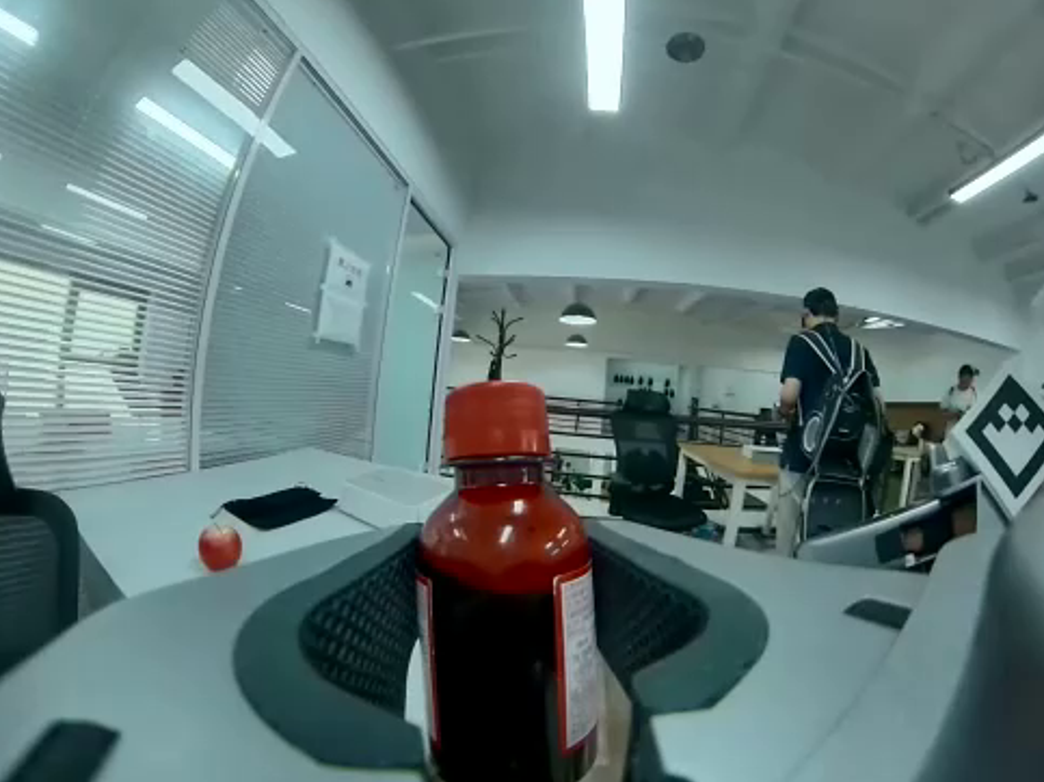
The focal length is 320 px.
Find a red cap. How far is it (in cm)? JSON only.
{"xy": [489, 418], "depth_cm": 9.1}
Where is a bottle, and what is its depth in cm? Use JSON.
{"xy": [504, 571], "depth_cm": 8.2}
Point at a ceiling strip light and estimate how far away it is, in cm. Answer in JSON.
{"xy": [606, 76], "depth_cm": 135.8}
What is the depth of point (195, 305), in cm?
76.6
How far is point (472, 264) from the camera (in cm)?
291.2
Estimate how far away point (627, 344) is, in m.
4.222
